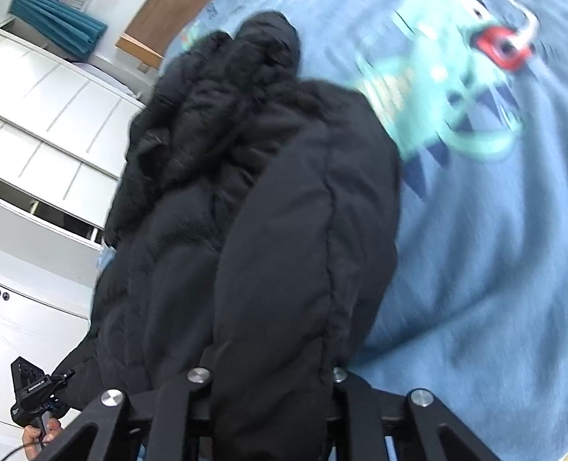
Q1. Give me the range from the camera to the bed at column 503, row 281.
a: 22 cm
b: 3 cm
c: 5 cm
d: 11 cm
A1. d

Q2. What's the depth to the spot at pixel column 490, row 297?
a: 5 cm
b: 11 cm
A2. b

Q3. From where the camera stands, is the spot at pixel column 72, row 269 or the spot at pixel column 298, row 201 closer?
a: the spot at pixel column 72, row 269
b: the spot at pixel column 298, row 201
A3. b

Q4. Please tell me whether the spot at pixel column 440, row 418 or the spot at pixel column 336, row 37 is farther from the camera.
a: the spot at pixel column 336, row 37
b: the spot at pixel column 440, row 418
A4. a

Q5. How far away does the spot at pixel column 289, row 204 sit from the point where this was shot?
a: 21 cm
b: 11 cm
c: 40 cm
d: 76 cm
A5. b

Q6. How far does the bed at column 503, row 281 sit from the spot at pixel column 336, row 37?
a: 31 cm
b: 15 cm
c: 62 cm
d: 125 cm
A6. a

